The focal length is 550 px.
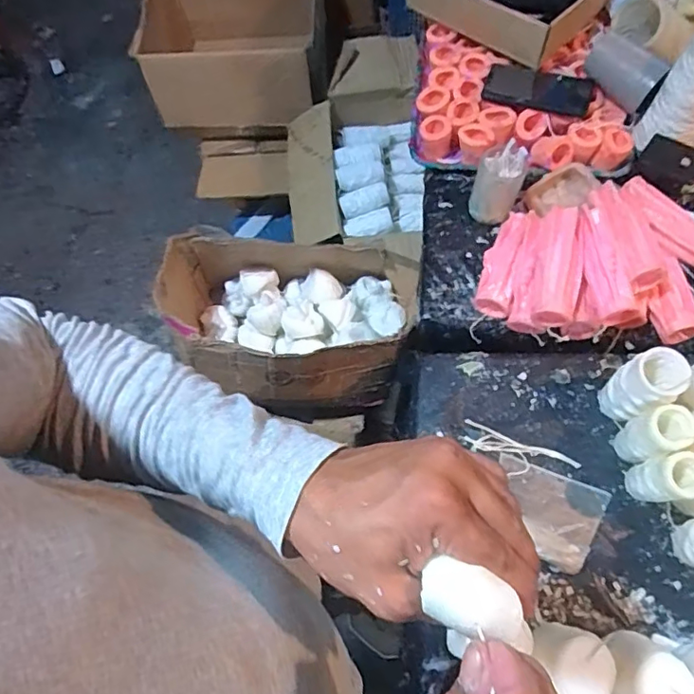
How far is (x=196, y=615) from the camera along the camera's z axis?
24.3cm

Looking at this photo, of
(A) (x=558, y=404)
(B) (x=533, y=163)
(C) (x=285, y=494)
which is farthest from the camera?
(B) (x=533, y=163)

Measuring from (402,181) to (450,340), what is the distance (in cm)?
66.0

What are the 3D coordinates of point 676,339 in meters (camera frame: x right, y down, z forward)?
(0.445, -0.009, 0.719)

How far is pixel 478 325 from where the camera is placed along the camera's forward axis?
767 millimetres

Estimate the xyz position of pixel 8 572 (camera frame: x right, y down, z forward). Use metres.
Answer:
(-0.115, 0.077, 0.185)

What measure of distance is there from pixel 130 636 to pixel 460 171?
803 mm

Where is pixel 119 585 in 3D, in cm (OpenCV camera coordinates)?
(-9.2, 9.7, 21.8)

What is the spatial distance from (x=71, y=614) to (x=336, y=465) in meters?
0.129

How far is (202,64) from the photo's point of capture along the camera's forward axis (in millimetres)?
1281

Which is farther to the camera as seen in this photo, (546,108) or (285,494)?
(546,108)

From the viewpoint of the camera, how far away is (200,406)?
0.320 metres

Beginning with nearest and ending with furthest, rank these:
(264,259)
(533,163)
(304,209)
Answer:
(533,163) < (264,259) < (304,209)

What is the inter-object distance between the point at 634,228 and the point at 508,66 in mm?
360

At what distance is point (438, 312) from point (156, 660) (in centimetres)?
62.9

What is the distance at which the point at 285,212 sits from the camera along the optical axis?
4.727ft

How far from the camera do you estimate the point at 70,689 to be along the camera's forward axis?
0.597 feet

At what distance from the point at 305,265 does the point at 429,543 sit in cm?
78.4

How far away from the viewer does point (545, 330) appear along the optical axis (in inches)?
28.70

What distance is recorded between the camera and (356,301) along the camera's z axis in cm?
94.6

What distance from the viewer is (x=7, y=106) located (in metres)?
1.922

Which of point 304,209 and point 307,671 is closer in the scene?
point 307,671

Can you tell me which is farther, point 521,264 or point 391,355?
point 391,355
